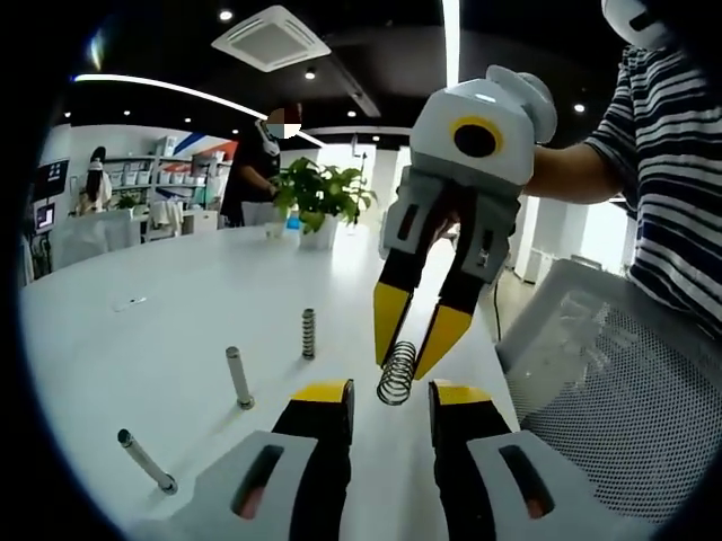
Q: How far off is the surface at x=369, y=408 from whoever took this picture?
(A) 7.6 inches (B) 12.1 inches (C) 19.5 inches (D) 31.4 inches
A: A
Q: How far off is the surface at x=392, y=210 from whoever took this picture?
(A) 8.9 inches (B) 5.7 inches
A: B
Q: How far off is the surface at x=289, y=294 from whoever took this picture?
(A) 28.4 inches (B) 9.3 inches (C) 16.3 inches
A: C
